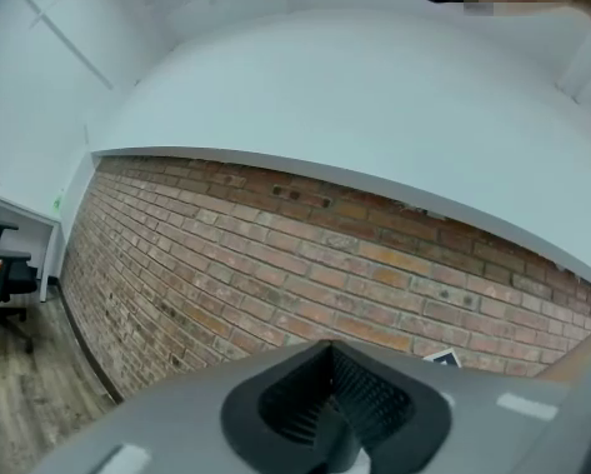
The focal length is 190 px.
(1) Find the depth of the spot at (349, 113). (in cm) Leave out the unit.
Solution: 53.7
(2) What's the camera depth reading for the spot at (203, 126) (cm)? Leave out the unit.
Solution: 73.4
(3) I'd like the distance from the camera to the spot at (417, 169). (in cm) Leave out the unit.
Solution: 42.2
